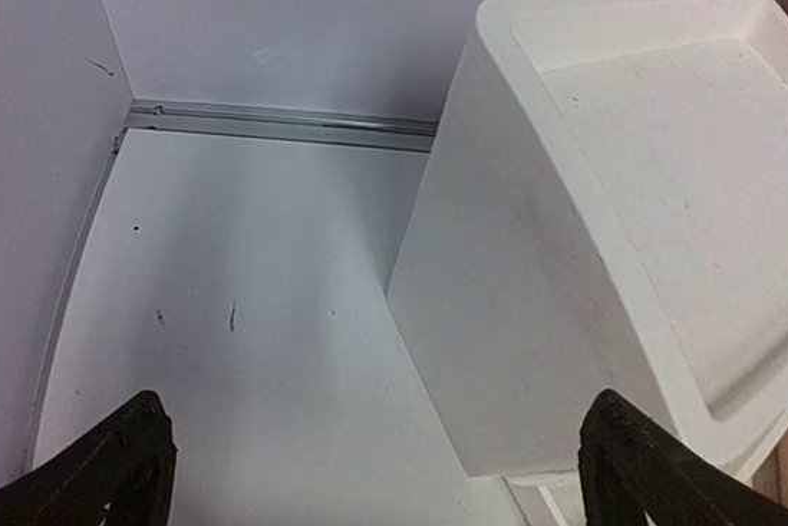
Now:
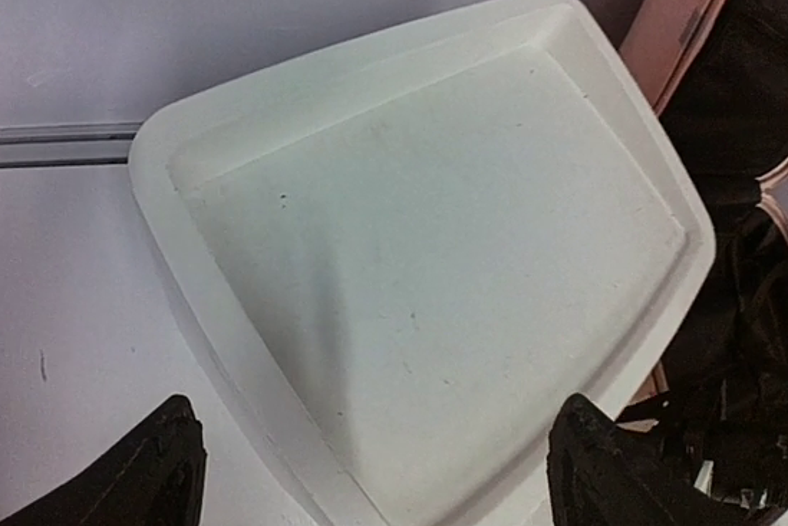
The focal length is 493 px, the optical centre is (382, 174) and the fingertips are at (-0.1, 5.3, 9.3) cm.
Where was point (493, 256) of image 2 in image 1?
[737, 177]
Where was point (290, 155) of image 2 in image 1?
[576, 71]
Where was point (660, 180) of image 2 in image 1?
out of view
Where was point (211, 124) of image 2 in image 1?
[537, 11]
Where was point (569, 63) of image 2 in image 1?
[768, 54]
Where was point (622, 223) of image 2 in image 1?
out of view
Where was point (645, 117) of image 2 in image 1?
out of view
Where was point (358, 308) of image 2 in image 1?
[644, 189]
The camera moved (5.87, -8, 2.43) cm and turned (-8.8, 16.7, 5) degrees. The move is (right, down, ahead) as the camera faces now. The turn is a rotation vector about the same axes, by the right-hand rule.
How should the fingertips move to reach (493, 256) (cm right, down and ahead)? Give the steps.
Match in image 1: (737, 177)
Lens distortion: significant, but it mostly cancels in the depth
Corrected for the turn = (737, 177) rotated by (8.8, -16.7, -5) degrees = (552, 84)
Disparity in y = 84 - 256 = -172 px
Pixels from centre = 84 - 174 = -90 px
Depth = (focal length × move down - pixels from centre × move ahead) / disparity = (493 × (-8) - (-90) × 2.43) / (-172) = (-3944 - (-218.7)) / (-172) = -3725.3 / (-172) = 21.7 cm
Right of the camera ≈ 5.0 cm
Down from the camera ≈ 3.7 cm
From the fingertips = (right, down, depth) - fingertips = (5.0, 3.7, 21.7) - (-0.1, 5.3, 9.3) = (5.1, -1.6, 12.4) cm
Between the fingers? no
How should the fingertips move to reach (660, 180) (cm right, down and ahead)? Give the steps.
Match in image 1: out of view, so can't triangulate
Estimated depth ≈ 26.2 cm
Right of the camera ≈ 16.6 cm
Down from the camera ≈ 0.3 cm
From the fingertips = (right, down, depth) - fingertips = (16.6, 0.3, 26.2) - (-0.1, 5.3, 9.3) = (16.7, -5.0, 16.9) cm
Between the fingers? no
